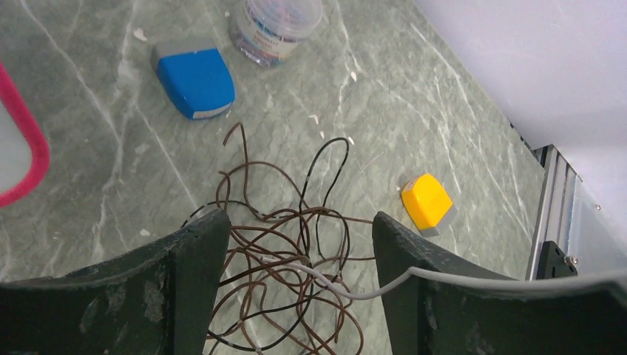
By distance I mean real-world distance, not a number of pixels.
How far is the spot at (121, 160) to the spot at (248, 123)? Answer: approximately 92 mm
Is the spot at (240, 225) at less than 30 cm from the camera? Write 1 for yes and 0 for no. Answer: 1
